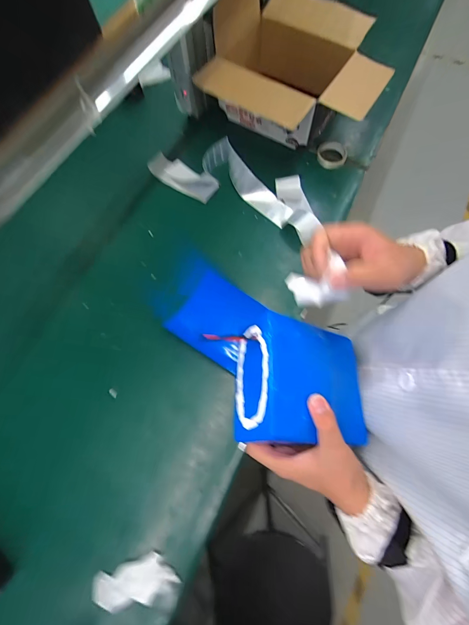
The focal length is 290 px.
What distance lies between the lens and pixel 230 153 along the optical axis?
86.4 cm

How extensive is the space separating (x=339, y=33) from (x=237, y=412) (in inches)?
42.19

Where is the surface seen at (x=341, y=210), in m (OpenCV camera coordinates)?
(0.301, -0.289, 0.806)

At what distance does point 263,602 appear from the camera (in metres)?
0.897

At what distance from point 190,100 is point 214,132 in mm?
158

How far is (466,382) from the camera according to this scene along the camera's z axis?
9.78 inches

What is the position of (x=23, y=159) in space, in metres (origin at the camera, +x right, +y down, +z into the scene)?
(-0.305, -0.223, 0.438)

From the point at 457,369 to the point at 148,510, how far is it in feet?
2.091

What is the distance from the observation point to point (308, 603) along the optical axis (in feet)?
2.923

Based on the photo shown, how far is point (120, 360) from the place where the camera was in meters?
0.714

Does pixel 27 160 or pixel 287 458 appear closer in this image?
pixel 287 458

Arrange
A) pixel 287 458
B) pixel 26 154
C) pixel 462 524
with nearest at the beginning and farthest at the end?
1. pixel 462 524
2. pixel 287 458
3. pixel 26 154

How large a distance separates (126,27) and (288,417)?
2.227 feet

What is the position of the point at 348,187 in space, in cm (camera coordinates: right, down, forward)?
(33.2, -36.3, 82.7)

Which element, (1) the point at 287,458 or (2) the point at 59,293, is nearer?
(1) the point at 287,458

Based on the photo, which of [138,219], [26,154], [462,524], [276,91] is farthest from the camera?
[138,219]

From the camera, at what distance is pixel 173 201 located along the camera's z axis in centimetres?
86.6

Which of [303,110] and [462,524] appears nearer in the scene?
[462,524]

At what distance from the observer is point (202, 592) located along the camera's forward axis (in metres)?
1.163

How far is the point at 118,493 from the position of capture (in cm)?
62.8

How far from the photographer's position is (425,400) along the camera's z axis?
29.0cm

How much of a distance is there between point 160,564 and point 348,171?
1.088 m

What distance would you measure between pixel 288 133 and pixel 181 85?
0.336 meters
